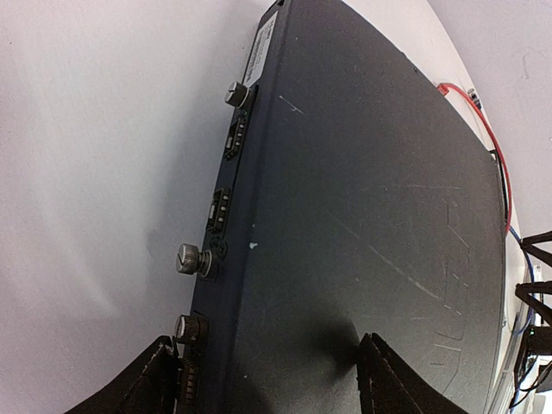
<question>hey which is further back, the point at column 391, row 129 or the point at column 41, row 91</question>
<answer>the point at column 391, row 129</answer>
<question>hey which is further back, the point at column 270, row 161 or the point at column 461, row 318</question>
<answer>the point at column 461, row 318</answer>
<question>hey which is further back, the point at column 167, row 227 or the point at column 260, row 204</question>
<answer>the point at column 167, row 227</answer>
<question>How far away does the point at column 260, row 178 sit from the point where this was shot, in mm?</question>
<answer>86 mm</answer>
